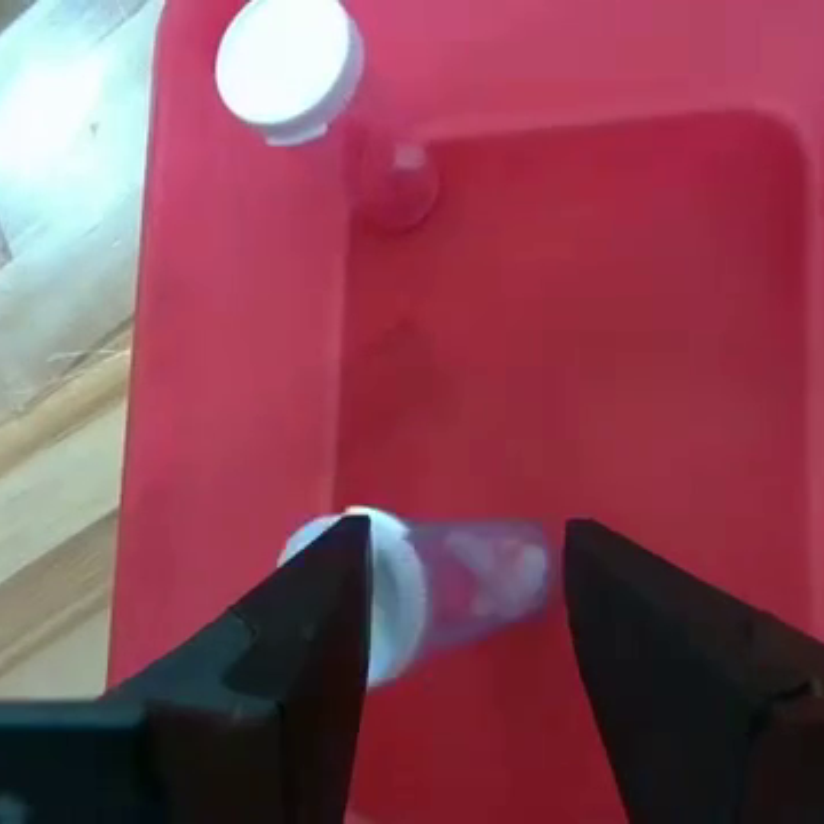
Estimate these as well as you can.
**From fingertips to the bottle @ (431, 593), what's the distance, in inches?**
approx. 0.4 inches

